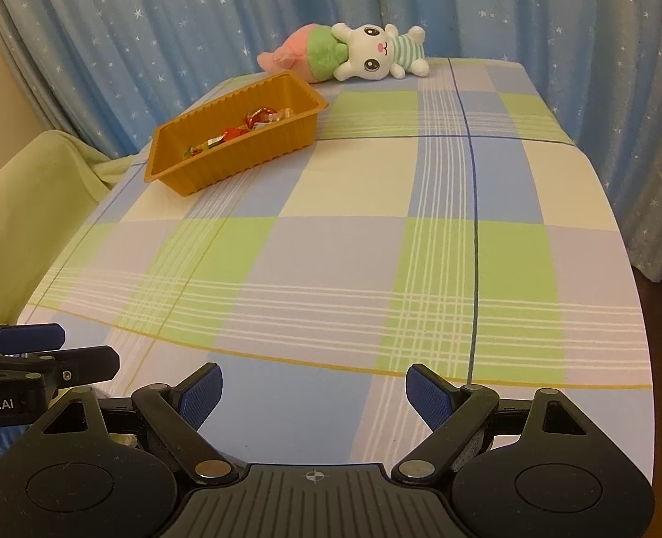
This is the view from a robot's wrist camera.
Where along the depth axis is the point at (x=126, y=259), counting from the camera?
Answer:
roughly 0.422 metres
If you measured from the camera, would the point at (x=94, y=128) or the point at (x=446, y=186) be closer?
Answer:
the point at (x=446, y=186)
What is the direct line distance between the point at (x=94, y=128) and the point at (x=366, y=229)?
Answer:
roughly 1.431 metres
Which of the point at (x=282, y=177) or the point at (x=481, y=469) is the shorter distance from the camera?
Answer:
the point at (x=481, y=469)
What is the direct line distance between the point at (x=126, y=259) and the point at (x=446, y=186)?
Answer:
roughly 0.424 metres
The point at (x=592, y=178) — depth?
Answer:
roughly 0.342 metres
In the actual world, the point at (x=282, y=177) is how far from the point at (x=592, y=178)?
Answer:
roughly 0.415 metres
